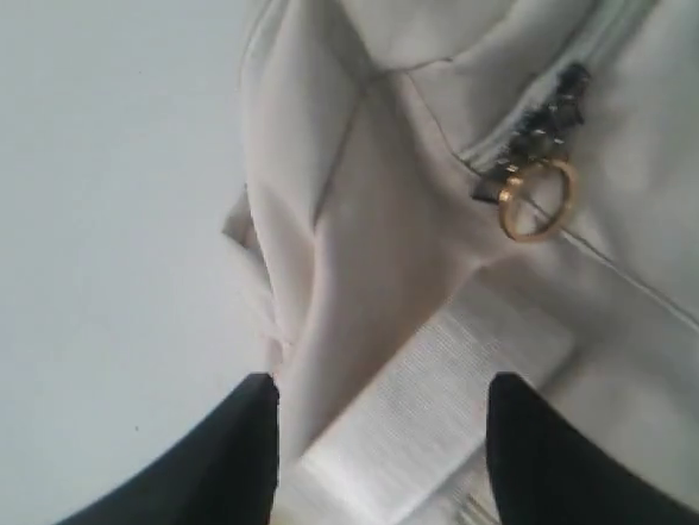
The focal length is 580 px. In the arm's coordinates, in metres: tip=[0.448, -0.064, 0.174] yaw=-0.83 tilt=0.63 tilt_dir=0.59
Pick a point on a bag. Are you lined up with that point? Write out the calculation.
Bag: at (642, 354)
Spot straight below the gripper: (339, 417)
Gap right in the picture ≈ 0.105 m
Gap up in the picture ≈ 0.022 m
Picture right, in the arm's axes = (cos(yaw), sin(yaw)) = (cos(-0.83), sin(-0.83)) = (0.675, -0.738)
Picture up, in the arm's axes = (-sin(yaw), cos(yaw)) = (0.738, 0.675)
Move = gap right * picture right + gap up * picture up = 0.105 * (0.675, -0.738) + 0.022 * (0.738, 0.675) = (0.087, -0.063) m
Goal = tip + move = (0.448, -0.064) + (0.087, -0.063) = (0.535, -0.127) m
Distance to move = sqrt(0.087^2 + (-0.063)^2) = 0.107 m
Lined up (within 0.02 m)? 0.107 >= 0.02, so no
